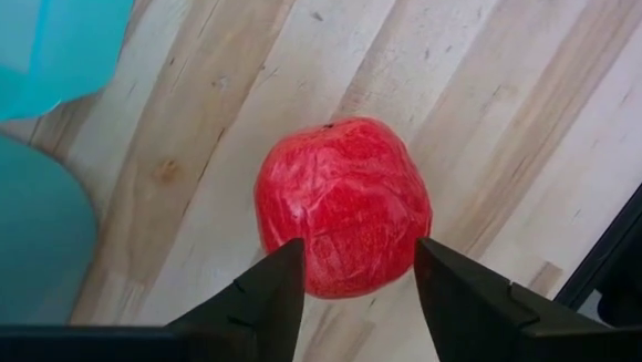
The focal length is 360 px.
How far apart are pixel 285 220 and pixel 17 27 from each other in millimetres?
164

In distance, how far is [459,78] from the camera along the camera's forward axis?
19.2 centimetres

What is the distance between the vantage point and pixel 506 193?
210mm

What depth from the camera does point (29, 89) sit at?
12.3cm

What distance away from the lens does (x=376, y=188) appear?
0.429 feet

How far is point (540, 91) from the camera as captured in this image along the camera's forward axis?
0.197 meters

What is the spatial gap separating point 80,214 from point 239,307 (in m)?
0.155

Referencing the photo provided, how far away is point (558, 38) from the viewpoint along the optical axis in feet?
0.624

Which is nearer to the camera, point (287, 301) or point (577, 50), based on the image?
point (287, 301)

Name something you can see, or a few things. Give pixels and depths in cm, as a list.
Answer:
- apple [342,207]: 12.9 cm

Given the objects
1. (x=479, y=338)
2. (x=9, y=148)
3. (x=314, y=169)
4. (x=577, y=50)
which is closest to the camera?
(x=479, y=338)

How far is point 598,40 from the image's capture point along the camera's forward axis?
192 mm

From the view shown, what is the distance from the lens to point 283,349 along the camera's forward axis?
0.075m

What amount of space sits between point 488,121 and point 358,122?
9.5 centimetres

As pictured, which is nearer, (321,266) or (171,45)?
(321,266)

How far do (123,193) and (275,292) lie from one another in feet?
0.534

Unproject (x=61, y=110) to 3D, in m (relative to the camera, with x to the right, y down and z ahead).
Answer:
(-0.132, -0.036, 0.186)

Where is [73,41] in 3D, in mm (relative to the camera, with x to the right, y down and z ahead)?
(-92, -52, 136)
